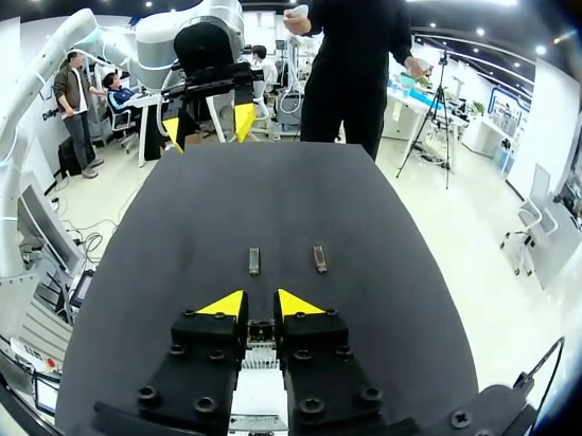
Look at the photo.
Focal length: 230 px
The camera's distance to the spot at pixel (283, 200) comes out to 1.6 ft.
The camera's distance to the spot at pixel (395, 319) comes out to 1.0 ft.
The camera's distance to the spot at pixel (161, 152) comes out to 6.3 ft.
